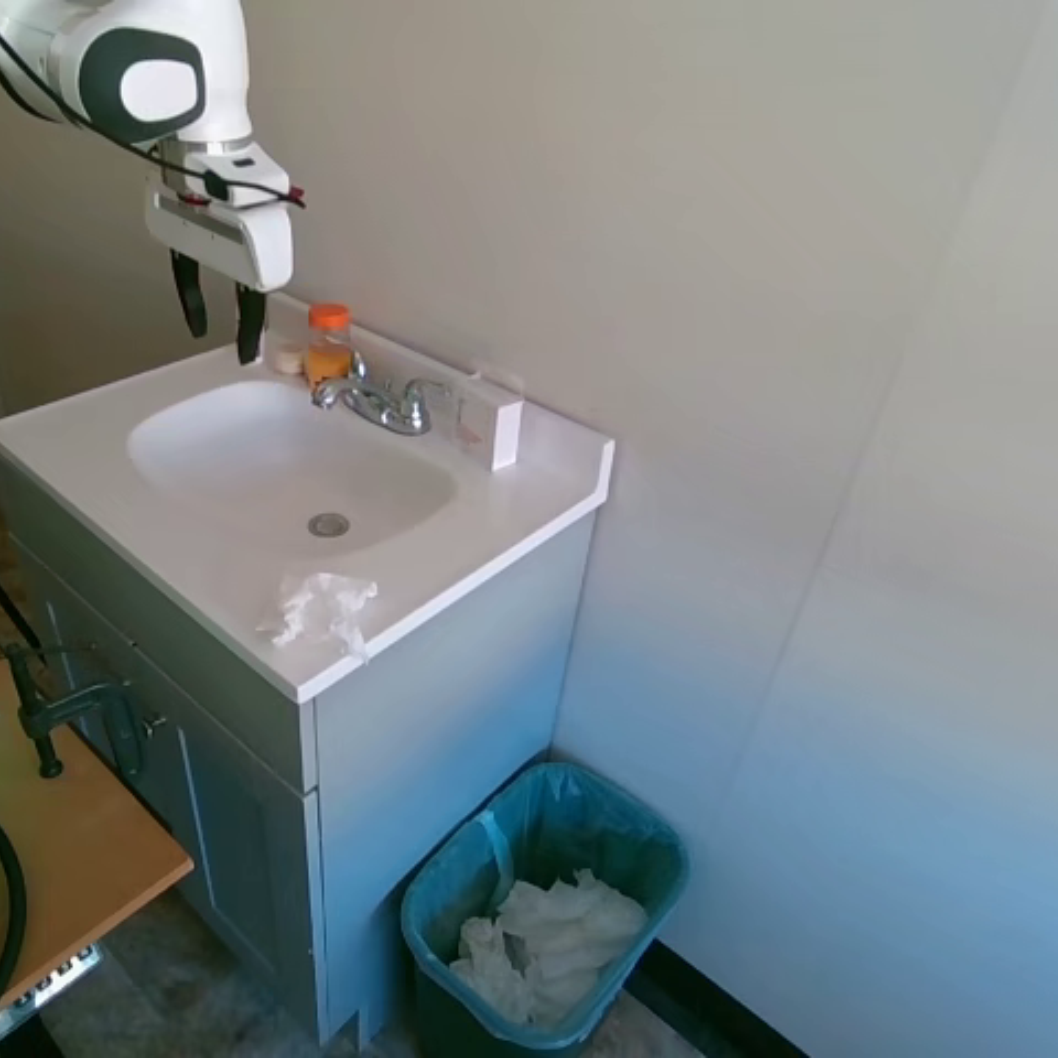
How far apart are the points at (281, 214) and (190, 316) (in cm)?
19.2
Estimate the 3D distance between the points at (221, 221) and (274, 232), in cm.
6.2
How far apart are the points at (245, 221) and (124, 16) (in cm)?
17.8
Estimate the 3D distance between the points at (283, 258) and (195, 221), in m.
0.11
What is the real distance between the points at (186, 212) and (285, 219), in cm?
12.1
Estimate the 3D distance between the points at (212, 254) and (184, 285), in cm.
8.7
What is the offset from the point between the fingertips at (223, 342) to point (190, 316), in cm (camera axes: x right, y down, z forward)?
-3.6, -2.9, 0.2
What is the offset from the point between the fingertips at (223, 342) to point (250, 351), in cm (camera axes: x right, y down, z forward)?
3.5, 1.6, -3.2
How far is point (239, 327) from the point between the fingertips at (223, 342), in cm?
6.0
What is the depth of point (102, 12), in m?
0.68
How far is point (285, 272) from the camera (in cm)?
82.2
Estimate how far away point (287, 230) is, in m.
0.81
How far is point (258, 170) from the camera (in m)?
0.78
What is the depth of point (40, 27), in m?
0.70
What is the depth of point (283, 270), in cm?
81.9
